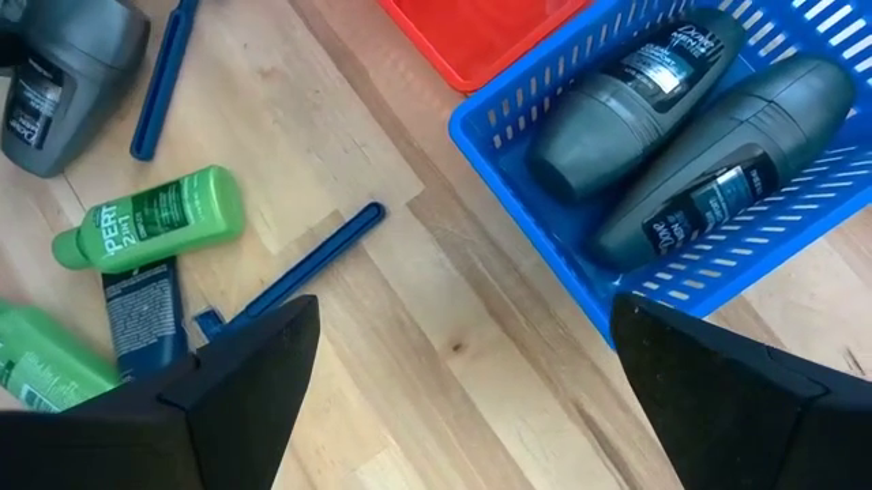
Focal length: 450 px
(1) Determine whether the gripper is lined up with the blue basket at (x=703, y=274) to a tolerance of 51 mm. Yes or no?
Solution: no
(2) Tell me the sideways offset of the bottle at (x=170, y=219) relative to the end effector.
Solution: left: 140 mm
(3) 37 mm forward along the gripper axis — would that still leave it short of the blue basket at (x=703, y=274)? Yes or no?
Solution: yes
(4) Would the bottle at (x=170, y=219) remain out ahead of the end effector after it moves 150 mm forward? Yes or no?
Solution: no
